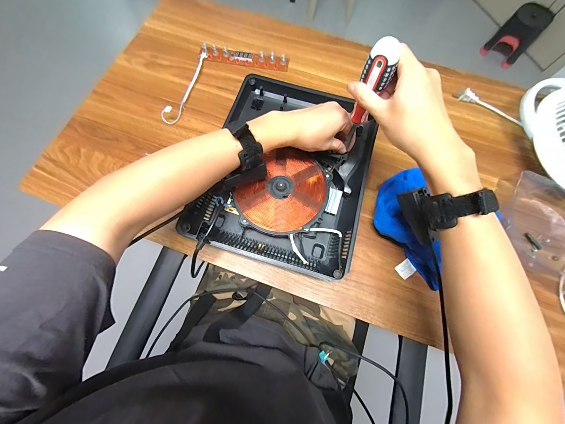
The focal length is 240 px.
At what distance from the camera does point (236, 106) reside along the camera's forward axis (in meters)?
0.467

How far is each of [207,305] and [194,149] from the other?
1.183ft

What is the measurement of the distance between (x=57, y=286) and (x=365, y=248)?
1.331ft

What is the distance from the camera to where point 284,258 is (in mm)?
406

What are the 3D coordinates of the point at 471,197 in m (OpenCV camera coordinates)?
(0.181, -0.014, 0.234)

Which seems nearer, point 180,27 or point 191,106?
point 191,106

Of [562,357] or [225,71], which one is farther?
[225,71]

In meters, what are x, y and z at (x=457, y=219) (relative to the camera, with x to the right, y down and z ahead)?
(0.174, 0.007, 0.243)

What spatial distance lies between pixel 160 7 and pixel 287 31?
0.328 metres

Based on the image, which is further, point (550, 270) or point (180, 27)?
point (180, 27)

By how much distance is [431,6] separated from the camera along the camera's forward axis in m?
2.029

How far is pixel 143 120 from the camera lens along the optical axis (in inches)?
20.17

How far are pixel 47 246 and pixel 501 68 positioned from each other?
2516 mm

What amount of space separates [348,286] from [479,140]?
1.433 feet

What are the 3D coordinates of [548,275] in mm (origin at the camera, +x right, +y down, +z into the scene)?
(471, 113, 434)

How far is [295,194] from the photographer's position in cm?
40.6

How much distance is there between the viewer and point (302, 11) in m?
1.723

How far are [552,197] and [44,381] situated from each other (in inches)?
30.23

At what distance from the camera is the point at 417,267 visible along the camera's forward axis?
1.383 feet

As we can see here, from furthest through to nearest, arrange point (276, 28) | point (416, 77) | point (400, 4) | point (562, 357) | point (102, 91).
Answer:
point (400, 4), point (276, 28), point (102, 91), point (562, 357), point (416, 77)

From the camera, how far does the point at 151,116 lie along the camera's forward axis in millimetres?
517

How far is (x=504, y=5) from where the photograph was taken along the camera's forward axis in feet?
5.950

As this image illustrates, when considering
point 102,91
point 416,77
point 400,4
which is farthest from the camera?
point 400,4
